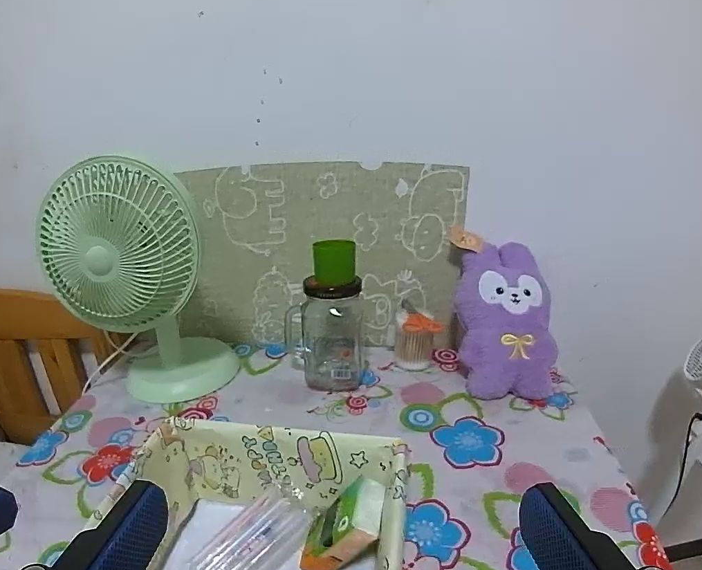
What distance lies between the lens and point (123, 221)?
0.397 m

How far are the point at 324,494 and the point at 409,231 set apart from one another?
40.7 cm

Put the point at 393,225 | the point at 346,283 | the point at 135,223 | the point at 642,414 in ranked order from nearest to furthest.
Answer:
the point at 135,223, the point at 346,283, the point at 393,225, the point at 642,414

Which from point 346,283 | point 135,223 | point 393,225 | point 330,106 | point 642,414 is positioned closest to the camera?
point 135,223

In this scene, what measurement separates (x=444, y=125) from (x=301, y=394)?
41.8 cm

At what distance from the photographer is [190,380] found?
53.0 cm

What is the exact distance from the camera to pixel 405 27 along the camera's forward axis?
52.5 cm

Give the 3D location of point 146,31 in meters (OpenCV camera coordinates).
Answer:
(-0.310, -0.419, 0.533)

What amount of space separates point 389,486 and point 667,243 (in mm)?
638

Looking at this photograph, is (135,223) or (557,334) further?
(557,334)

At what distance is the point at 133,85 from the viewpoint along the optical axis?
1.845ft

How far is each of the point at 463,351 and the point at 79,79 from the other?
2.460ft

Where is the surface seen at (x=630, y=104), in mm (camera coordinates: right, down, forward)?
(429, -306, 521)

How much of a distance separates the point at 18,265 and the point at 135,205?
0.509 metres

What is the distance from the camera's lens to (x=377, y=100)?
1.845 feet

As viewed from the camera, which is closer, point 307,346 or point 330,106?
point 307,346

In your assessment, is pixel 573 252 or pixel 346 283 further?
pixel 573 252

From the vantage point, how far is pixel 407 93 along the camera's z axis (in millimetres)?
556

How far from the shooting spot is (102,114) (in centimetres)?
57.6

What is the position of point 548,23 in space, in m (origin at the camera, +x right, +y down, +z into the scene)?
(0.288, -0.405, 0.501)

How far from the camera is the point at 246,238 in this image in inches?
25.00

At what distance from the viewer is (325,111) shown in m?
0.571

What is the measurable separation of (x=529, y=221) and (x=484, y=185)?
0.086 metres
